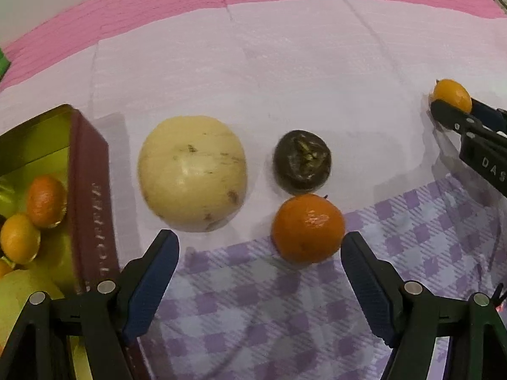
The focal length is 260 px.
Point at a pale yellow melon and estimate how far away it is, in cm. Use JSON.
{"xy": [193, 173], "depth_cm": 12.3}
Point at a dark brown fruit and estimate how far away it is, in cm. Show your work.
Position in the image: (302, 162)
Edge pixels: (273, 162), (331, 162)
Span in the image = 331 - 273 = 58 px
Actual span ≈ 3.6 cm
Distance from the camera = focal length × actual span / span in the image = 260 × 3.6 / 58 = 16.1 cm
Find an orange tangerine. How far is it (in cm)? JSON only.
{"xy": [309, 228], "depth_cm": 12.3}
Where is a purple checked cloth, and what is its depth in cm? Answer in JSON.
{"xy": [258, 353], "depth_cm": 12.2}
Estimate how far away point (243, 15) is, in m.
0.241
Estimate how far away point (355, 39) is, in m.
0.226
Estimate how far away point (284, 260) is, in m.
0.146
